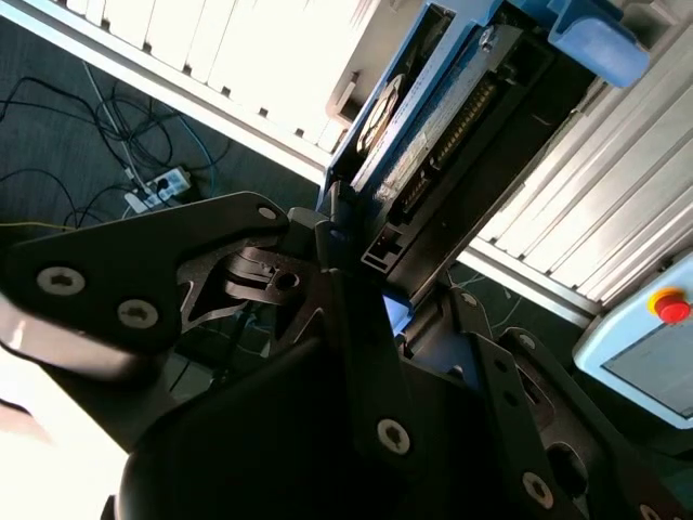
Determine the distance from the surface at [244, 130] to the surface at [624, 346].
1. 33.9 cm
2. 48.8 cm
2.
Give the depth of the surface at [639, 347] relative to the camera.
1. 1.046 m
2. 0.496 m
2.
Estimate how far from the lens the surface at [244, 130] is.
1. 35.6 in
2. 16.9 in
2.
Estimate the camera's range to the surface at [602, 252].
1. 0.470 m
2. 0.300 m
1.
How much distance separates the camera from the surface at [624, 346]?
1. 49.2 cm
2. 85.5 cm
1.
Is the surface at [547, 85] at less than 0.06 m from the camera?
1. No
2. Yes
1.
